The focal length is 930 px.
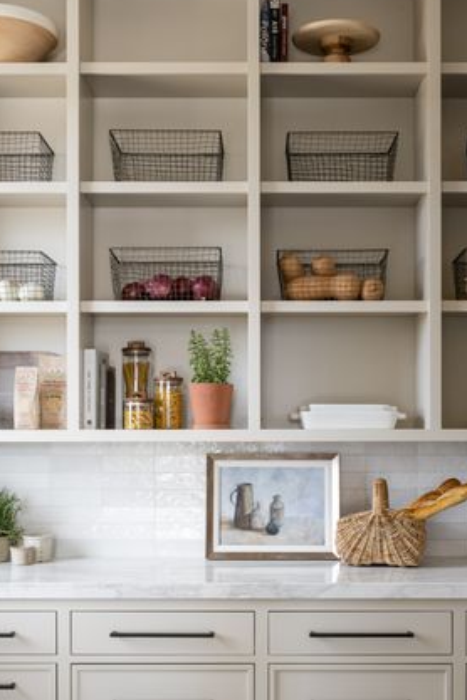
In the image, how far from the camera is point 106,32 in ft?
11.0

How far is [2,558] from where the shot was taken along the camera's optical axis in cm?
308

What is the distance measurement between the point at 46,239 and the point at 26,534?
1033 millimetres

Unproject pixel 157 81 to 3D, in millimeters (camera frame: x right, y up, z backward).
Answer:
(-250, 876, -3153)

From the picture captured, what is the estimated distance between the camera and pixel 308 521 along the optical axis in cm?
312

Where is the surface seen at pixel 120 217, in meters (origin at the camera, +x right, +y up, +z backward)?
(-0.39, 0.46, -3.31)

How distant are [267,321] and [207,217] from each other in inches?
16.7

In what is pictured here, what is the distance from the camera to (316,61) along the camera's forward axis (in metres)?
3.33

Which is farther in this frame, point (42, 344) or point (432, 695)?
point (42, 344)

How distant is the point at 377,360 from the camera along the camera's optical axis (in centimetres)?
326

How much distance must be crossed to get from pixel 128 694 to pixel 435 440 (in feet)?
4.02

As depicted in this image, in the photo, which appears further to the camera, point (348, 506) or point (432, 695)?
point (348, 506)

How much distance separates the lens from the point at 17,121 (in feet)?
11.0

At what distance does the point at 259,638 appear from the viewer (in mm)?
2637

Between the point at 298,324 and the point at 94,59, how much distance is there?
1156mm

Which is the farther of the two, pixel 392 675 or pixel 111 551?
pixel 111 551

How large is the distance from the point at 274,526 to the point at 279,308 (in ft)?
2.43

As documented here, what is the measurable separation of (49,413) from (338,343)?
1032 mm

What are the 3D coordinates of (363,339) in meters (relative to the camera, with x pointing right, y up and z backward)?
(0.46, 0.03, -3.27)

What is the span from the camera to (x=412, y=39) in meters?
3.33

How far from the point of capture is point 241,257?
10.9 feet
